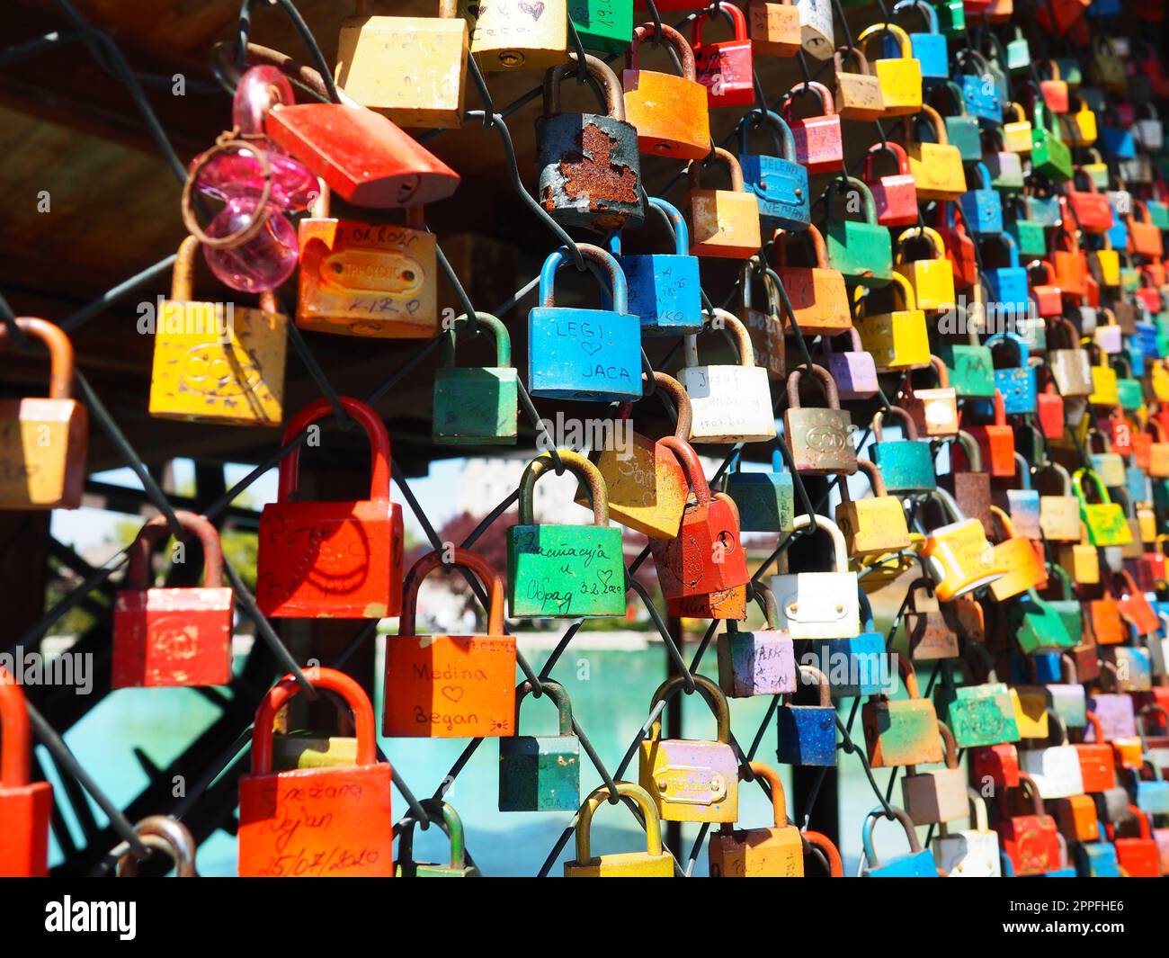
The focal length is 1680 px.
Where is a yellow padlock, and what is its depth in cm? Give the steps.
Pixel: (218, 355)
Opposite edges: (175, 257), (253, 424)
Size in pixels = sqrt((253 - 175)^2 + (424 - 257)^2) = 184 px
True size ≈ 6.5 cm
Depth = focal length * true size / size in pixels = 1680 * 6.5 / 184 = 59.3 cm
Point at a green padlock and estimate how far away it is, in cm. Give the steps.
Pixel: (476, 392)
Opposite edges: (471, 444), (483, 312)
Size in pixels = sqrt((483 - 471)^2 + (444 - 312)^2) = 133 px
True size ≈ 5.3 cm
Depth = focal length * true size / size in pixels = 1680 * 5.3 / 133 = 66.9 cm
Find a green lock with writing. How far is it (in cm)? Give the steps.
Pixel: (564, 552)
Opposite edges: (559, 449), (568, 618)
Size in pixels = sqrt((568 - 559)^2 + (618 - 449)^2) = 169 px
True size ≈ 6.8 cm
Depth = focal length * true size / size in pixels = 1680 * 6.8 / 169 = 67.6 cm
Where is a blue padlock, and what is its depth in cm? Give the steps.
Pixel: (584, 339)
Opposite edges: (576, 245), (591, 400)
Size in pixels = sqrt((591 - 576)^2 + (400 - 245)^2) = 156 px
True size ≈ 6.5 cm
Depth = focal length * true size / size in pixels = 1680 * 6.5 / 156 = 70.0 cm
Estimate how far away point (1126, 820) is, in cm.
119.5
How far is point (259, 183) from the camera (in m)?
0.59
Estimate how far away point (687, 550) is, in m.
0.74
